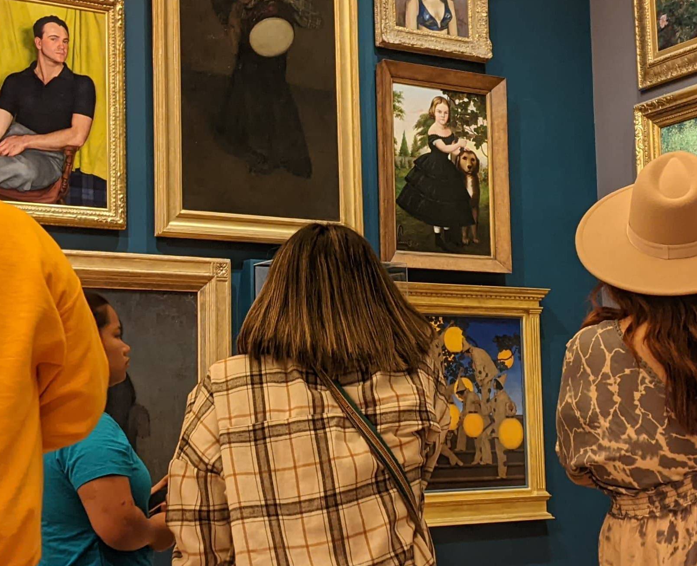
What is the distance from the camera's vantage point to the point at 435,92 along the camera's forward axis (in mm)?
8624

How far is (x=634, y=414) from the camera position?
2.55 m

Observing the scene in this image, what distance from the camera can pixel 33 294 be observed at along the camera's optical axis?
225 cm

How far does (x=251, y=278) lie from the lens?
7.72 m

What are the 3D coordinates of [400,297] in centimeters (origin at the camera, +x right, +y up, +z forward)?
(10, -3, 246)

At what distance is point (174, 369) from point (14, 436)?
209 inches

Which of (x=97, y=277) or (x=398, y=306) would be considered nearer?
(x=398, y=306)

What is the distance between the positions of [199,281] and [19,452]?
17.9 ft

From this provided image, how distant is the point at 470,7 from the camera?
28.9 ft

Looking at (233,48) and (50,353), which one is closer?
(50,353)

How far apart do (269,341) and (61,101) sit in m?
5.46

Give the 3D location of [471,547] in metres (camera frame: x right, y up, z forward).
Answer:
(0.82, -1.75, 8.33)

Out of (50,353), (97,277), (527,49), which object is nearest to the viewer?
(50,353)

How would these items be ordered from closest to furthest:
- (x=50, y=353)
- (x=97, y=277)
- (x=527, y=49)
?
(x=50, y=353)
(x=97, y=277)
(x=527, y=49)

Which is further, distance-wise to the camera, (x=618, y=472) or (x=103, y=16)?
(x=103, y=16)

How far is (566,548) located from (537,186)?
101 inches

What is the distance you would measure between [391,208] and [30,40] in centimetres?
247

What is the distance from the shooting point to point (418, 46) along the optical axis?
8543mm

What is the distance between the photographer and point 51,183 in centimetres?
736

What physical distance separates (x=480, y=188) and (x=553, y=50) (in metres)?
1.34

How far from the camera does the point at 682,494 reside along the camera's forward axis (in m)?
2.57

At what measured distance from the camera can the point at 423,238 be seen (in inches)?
331

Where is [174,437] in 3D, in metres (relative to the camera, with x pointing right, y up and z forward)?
(-1.00, -0.90, 7.41)
